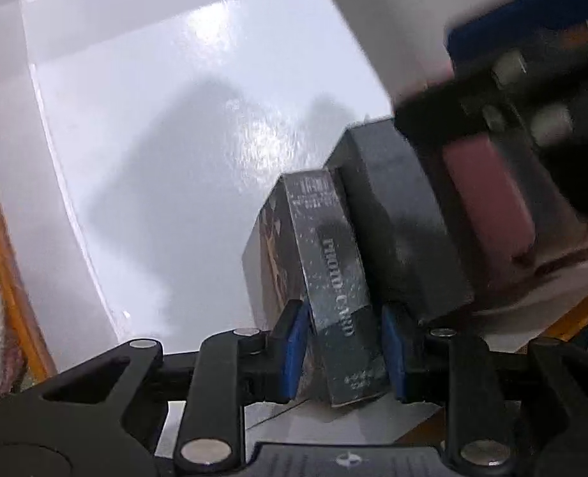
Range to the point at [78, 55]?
Roughly 21.2 centimeters.
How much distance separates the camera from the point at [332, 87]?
Roughly 24.8 centimeters.
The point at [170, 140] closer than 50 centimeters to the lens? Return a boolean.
True
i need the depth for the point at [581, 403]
Roughly 6.4 centimeters.
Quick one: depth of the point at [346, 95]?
Roughly 24.9 centimeters.
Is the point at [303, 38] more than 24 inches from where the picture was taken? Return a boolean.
False
